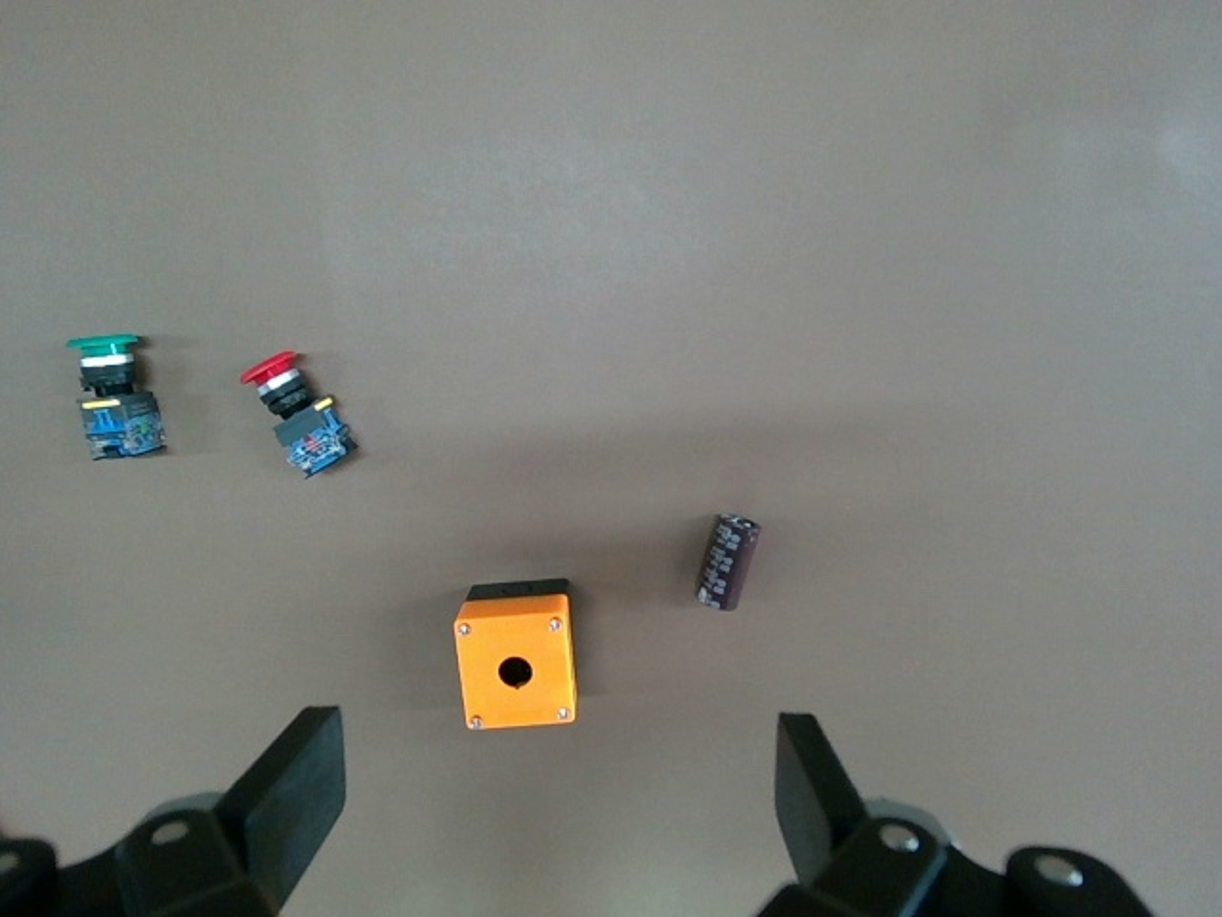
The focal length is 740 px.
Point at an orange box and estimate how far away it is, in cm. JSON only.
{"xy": [510, 625], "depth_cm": 47.2}
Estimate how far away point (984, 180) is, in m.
0.48
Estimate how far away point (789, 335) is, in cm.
49.9
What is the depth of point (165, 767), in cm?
55.5
